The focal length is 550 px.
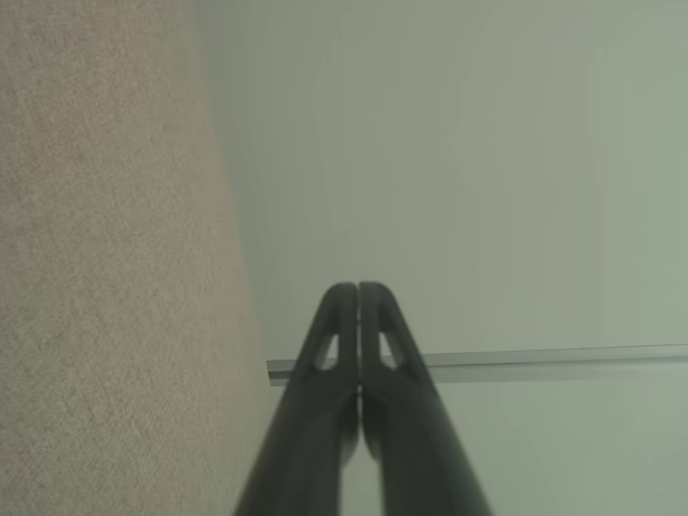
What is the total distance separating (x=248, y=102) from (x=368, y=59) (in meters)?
0.151

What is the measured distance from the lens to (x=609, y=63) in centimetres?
58.3

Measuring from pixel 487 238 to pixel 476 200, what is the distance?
5.9 centimetres

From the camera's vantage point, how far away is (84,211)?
234 millimetres

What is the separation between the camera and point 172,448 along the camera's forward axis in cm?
31.9

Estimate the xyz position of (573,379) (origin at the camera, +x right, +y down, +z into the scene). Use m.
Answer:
(0.343, 0.182, 0.821)

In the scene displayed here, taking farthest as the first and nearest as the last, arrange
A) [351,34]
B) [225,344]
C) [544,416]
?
[544,416], [351,34], [225,344]

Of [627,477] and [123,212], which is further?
[627,477]

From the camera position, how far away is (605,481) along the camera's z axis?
89.0 centimetres

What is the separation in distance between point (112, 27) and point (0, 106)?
0.299 feet

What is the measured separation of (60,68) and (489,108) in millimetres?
502

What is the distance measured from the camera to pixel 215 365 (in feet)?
1.270

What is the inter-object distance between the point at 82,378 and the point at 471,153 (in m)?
0.524

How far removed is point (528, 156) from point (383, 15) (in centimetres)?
24.0

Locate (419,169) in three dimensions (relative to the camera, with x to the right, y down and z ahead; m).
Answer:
(0.092, -0.109, 0.666)

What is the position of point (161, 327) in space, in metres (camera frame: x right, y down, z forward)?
(-0.099, 0.037, 0.303)

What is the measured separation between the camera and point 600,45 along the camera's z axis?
57.3cm

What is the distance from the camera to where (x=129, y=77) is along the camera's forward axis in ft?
0.890

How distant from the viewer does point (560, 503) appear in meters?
0.910

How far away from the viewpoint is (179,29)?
340mm

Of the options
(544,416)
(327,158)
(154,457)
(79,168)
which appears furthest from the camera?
(544,416)

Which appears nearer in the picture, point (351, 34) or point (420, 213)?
point (351, 34)

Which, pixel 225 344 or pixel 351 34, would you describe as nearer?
pixel 225 344
